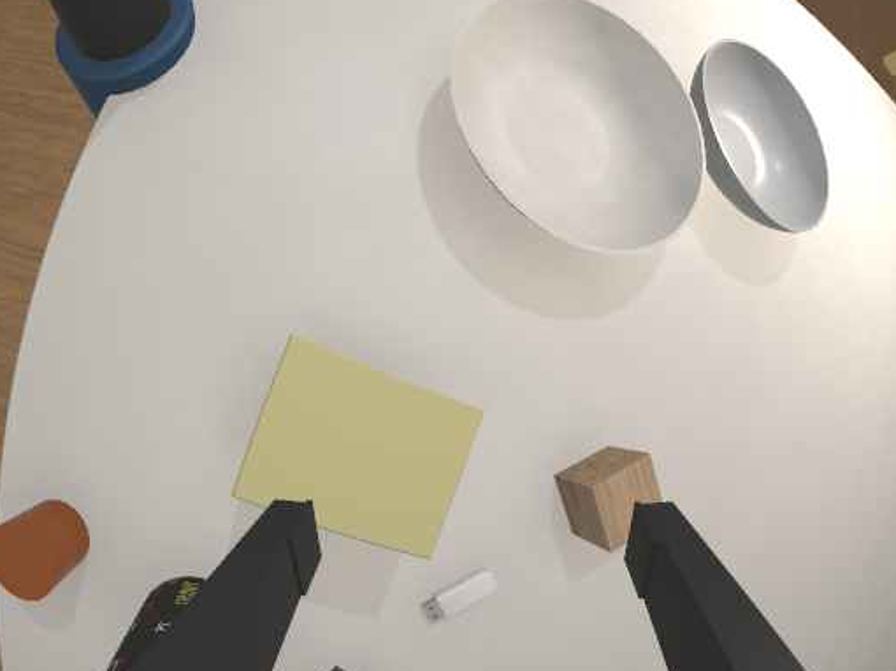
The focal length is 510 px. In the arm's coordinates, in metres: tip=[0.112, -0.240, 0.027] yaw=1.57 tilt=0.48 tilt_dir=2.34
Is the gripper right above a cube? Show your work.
Cube: pixel (606, 494)
Spot straight below the gripper: (390, 466)
Error right in the picture ≈ 0.124 m
Error up in the picture ≈ -0.031 m
Picture right, in the arm's axes = (cos(yaw), sin(yaw)) = (cos(1.57), sin(1.57)) = (0.001, 1.000)
Picture up, in the arm's axes = (-sin(yaw), cos(yaw)) = (-1.000, 0.001)
Move = error right · picture right + error up · picture up = 0.124 · (0.001, 1.000) + (-0.031) · (-1.000, 0.001) = (0.031, 0.124) m
Goal = tip + move = (0.112, -0.240) + (0.031, 0.124) = (0.143, -0.116) m
Length of the move = √(0.031² + 0.124²) = 0.128 m
Lined up (within 0.02 m)? 0.128 ≥ 0.02, so no
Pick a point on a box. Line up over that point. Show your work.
Box: pixel (359, 448)
Spot straight below the gripper: (390, 466)
Error right in the picture ≈ -0.012 m
Error up in the picture ≈ 0.007 m
Picture right, in the arm's axes = (cos(yaw), sin(yaw)) = (cos(1.57), sin(1.57)) = (0.001, 1.000)
Picture up, in the arm's axes = (-sin(yaw), cos(yaw)) = (-1.000, 0.001)
Move = error right · picture right + error up · picture up = -0.012 · (0.001, 1.000) + 0.007 · (-1.000, 0.001) = (-0.007, -0.012) m
Goal = tip + move = (0.112, -0.240) + (-0.007, -0.012) = (0.105, -0.252) m
Length of the move = √((-0.007)² + (-0.012)²) = 0.014 m
Already lined up (within 0.02 m)? 0.014 < 0.02, so yes
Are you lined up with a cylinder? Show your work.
Cylinder: pixel (37, 548)
Spot straight below the gripper: (390, 466)
Error right in the picture ≈ -0.161 m
Error up in the picture ≈ -0.050 m
Picture right, in the arm's axes = (cos(yaw), sin(yaw)) = (cos(1.57), sin(1.57)) = (0.001, 1.000)
Picture up, in the arm's axes = (-sin(yaw), cos(yaw)) = (-1.000, 0.001)
Move = error right · picture right + error up · picture up = -0.161 · (0.001, 1.000) + (-0.050) · (-1.000, 0.001) = (0.050, -0.161) m
Goal = tip + move = (0.112, -0.240) + (0.050, -0.161) = (0.162, -0.401) m
Length of the move = √(0.050² + (-0.161)²) = 0.169 m
Lined up (within 0.02 m)? 0.169 ≥ 0.02, so no
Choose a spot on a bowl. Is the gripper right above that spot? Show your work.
Bowl: pixel (578, 120)
Spot straight below the gripper: (390, 466)
Error right in the picture ≈ 0.140 m
Error up in the picture ≈ 0.205 m
Picture right, in the arm's axes = (cos(yaw), sin(yaw)) = (cos(1.57), sin(1.57)) = (0.001, 1.000)
Picture up, in the arm's axes = (-sin(yaw), cos(yaw)) = (-1.000, 0.001)
Move = error right · picture right + error up · picture up = 0.140 · (0.001, 1.000) + 0.205 · (-1.000, 0.001) = (-0.205, 0.140) m
Goal = tip + move = (0.112, -0.240) + (-0.205, 0.140) = (-0.093, -0.100) m
Length of the move = √((-0.205)² + 0.140²) = 0.248 m
Lined up (within 0.02 m)? 0.248 ≥ 0.02, so no
